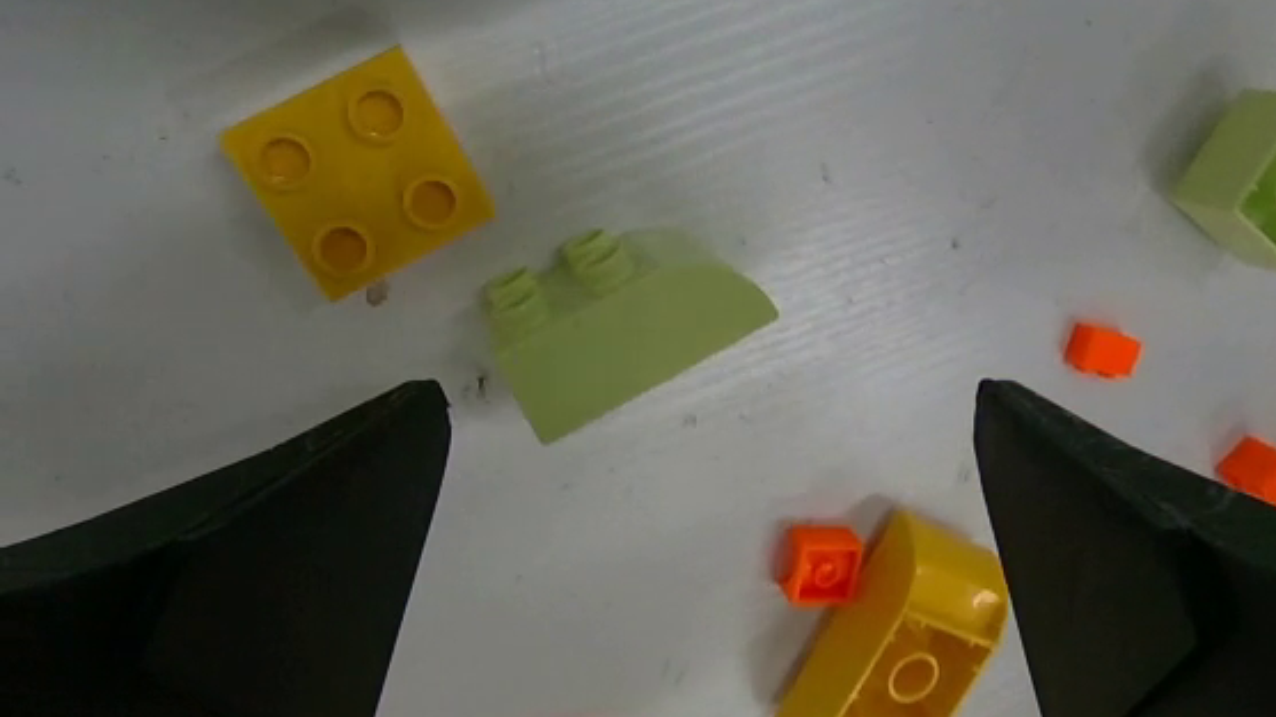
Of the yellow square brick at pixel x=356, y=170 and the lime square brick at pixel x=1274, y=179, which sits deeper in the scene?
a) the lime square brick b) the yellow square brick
a
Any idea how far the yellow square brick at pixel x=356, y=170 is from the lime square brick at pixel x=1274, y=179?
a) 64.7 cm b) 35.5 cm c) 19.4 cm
c
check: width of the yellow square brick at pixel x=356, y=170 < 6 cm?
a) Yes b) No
a
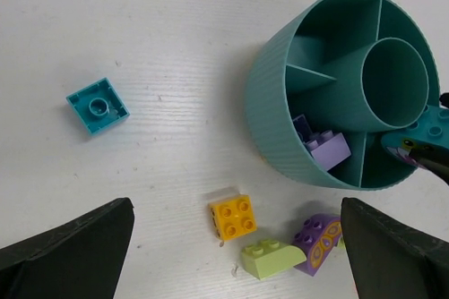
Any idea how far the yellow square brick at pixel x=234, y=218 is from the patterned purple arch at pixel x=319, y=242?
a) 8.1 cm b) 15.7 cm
a
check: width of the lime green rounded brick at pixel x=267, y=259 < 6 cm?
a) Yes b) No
a
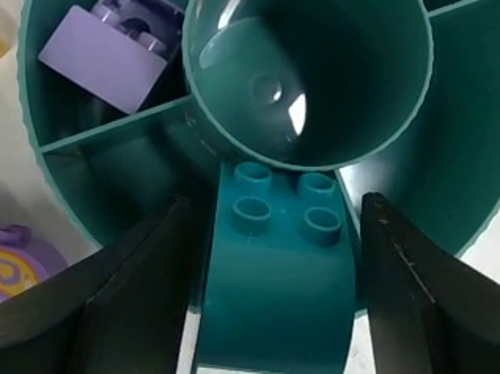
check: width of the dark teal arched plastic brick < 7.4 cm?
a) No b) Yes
b
